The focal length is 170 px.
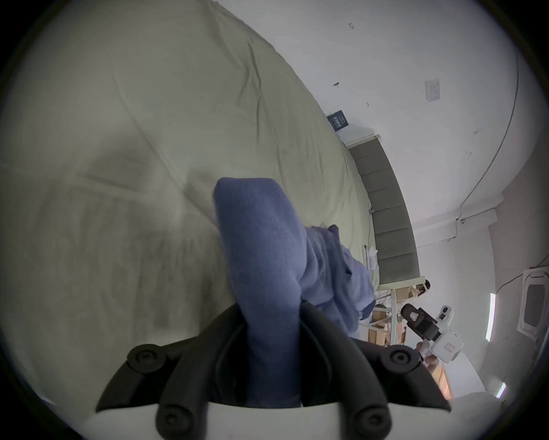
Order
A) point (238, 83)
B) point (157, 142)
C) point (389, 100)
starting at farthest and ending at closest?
1. point (389, 100)
2. point (238, 83)
3. point (157, 142)

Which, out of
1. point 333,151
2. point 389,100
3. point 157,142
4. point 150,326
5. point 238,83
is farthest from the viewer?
point 389,100

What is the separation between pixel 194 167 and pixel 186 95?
0.264ft

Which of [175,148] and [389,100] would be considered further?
[389,100]

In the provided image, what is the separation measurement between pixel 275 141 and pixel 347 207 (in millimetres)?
417

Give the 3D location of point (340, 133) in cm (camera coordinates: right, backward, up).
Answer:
(56.7, -121.9, 74.2)

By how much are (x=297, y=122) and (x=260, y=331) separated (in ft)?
1.265

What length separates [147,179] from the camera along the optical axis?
0.084 meters

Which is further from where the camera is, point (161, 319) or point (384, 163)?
point (384, 163)

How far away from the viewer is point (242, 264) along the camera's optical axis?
75 millimetres

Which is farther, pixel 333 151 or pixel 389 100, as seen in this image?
pixel 389 100

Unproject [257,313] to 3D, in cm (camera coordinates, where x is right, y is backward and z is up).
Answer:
(-0.8, -6.8, -4.3)

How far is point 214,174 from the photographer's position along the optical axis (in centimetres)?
12.9

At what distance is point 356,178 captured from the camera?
3.157 feet

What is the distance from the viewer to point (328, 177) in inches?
16.74

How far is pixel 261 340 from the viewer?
0.065m

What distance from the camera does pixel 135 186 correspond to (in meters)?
0.077

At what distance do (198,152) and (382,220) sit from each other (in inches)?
45.97

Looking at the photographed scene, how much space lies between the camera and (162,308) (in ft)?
0.243

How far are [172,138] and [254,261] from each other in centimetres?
11.0

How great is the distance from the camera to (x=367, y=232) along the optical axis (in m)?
0.845

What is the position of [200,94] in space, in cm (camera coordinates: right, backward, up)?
(-7.6, -12.7, 13.0)
